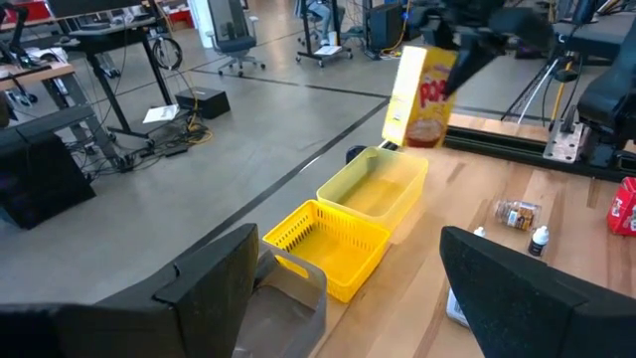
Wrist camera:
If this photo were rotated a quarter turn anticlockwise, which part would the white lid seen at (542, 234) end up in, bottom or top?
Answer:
top
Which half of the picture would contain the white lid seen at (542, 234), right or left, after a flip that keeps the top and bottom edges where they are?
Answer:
left
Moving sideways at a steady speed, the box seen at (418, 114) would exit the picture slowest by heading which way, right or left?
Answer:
left
